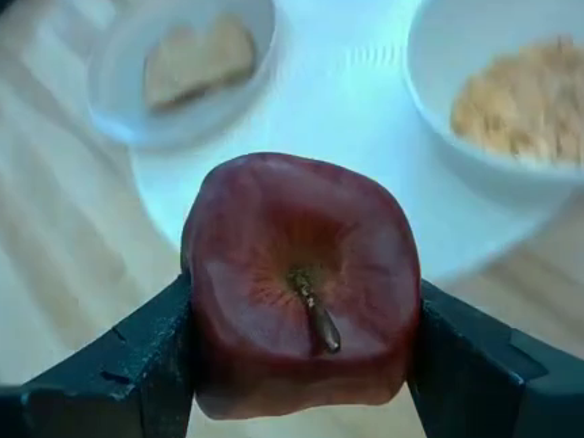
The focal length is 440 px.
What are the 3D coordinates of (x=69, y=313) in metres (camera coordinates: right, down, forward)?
(-0.176, 0.075, 0.339)

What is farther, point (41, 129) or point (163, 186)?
point (41, 129)

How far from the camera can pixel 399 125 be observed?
1.016ft

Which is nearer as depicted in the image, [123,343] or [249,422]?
[123,343]

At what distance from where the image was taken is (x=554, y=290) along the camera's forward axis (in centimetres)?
24.6

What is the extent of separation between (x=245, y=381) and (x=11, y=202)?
1.372 ft

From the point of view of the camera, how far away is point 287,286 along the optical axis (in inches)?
3.51

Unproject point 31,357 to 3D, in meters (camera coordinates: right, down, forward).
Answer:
(-0.206, 0.109, 0.336)

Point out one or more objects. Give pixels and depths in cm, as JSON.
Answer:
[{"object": "apple", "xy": [298, 285], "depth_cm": 9.0}]

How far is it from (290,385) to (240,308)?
0.056 feet

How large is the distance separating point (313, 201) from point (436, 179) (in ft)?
0.697

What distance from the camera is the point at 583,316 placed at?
23.8 centimetres

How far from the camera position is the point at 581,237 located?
251 mm

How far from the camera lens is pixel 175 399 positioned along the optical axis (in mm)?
78

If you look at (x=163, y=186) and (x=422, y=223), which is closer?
(x=422, y=223)

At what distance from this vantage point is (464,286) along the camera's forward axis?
10.28 inches

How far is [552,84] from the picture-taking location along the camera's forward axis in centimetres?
26.7

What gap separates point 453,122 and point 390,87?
0.239 ft
